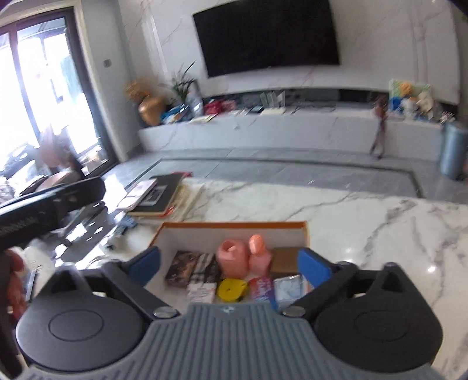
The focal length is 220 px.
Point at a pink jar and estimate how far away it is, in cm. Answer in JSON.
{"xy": [233, 252], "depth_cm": 40.6}
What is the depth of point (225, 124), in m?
1.972
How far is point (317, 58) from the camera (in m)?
1.393
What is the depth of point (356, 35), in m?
1.169
